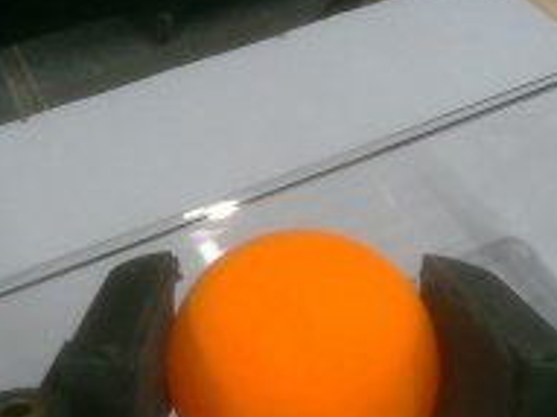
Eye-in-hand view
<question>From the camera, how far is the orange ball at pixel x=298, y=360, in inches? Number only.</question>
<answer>2.7</answer>
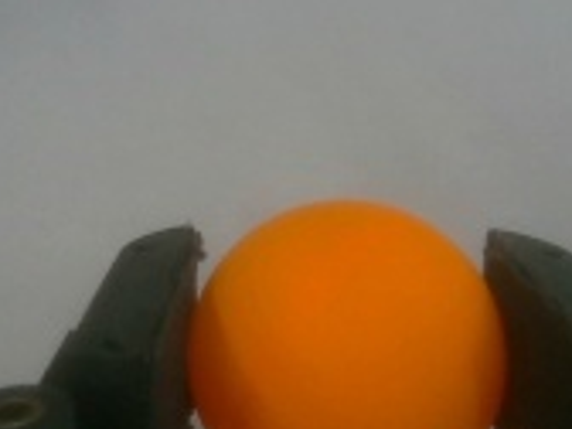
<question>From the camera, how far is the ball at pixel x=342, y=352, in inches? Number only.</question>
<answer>2.9</answer>
